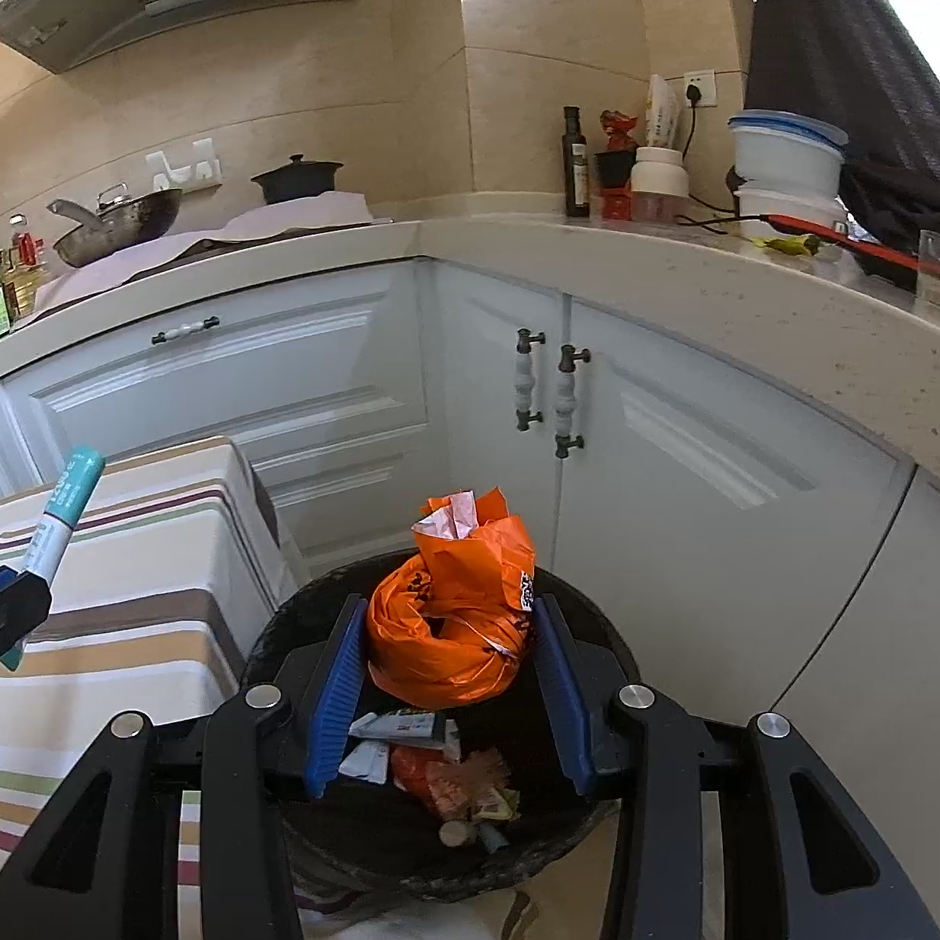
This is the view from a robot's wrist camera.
Query: What does the orange plastic bag seen at 470,576 measure across?
Result: Approximately 37 mm.
Query: How far apart are the black trash bin seen at 372,844 and the orange plastic bag seen at 470,576 in real space, point to point?
Result: Approximately 315 mm.
Query: Depth reading at the orange plastic bag seen at 470,576?
Result: Approximately 108 mm.
Query: The black trash bin seen at 372,844 — depth?
Result: Approximately 284 mm.
